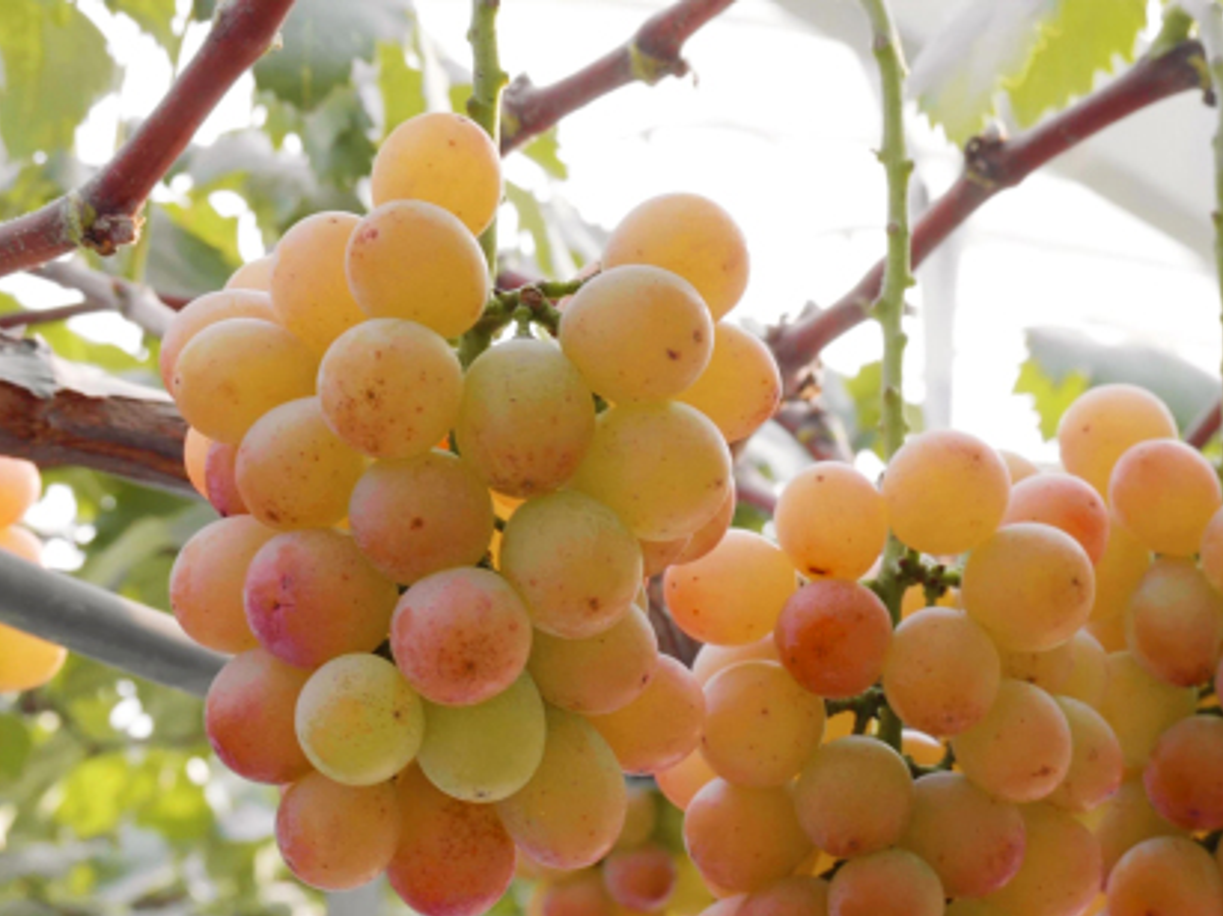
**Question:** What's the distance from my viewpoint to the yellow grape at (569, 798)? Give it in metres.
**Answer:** The depth is 0.400 m.

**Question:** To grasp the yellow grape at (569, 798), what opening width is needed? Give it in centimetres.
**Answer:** Something like 2.6 cm.

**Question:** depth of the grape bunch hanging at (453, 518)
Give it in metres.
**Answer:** 0.387 m.

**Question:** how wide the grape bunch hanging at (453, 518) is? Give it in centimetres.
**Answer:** I'd estimate 8.6 cm.

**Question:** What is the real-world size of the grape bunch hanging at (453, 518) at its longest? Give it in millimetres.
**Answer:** Roughly 127 mm at its longest.

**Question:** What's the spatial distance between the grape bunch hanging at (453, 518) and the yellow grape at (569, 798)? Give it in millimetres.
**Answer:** roughly 52 mm

